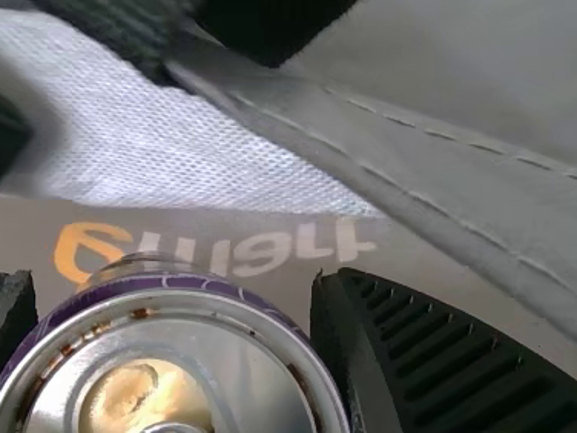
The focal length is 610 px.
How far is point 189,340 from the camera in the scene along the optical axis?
86 millimetres

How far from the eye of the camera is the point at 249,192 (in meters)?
0.123

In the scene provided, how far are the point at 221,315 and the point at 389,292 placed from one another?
0.111 feet

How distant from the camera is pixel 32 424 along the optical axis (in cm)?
8.0

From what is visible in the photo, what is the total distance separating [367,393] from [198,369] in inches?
0.95

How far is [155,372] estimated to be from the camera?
0.280 feet

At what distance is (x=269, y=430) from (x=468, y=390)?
28 millimetres

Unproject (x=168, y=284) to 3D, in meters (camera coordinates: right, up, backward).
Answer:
(-0.018, -0.010, -0.088)

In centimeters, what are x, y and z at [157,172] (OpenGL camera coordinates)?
(-2.7, 0.9, -12.3)

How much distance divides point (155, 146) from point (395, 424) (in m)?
0.071

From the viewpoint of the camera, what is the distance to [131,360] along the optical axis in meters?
0.085

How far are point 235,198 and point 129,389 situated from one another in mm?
50

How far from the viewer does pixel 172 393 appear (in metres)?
0.085

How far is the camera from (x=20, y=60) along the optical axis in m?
0.111

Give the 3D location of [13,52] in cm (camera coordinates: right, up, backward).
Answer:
(-5.2, 3.1, -11.0)

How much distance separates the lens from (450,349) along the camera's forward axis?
0.299 ft

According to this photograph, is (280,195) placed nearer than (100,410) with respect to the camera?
No

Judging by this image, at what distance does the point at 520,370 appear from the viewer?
87mm

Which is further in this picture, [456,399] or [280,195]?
[280,195]

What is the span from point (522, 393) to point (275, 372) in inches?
1.32
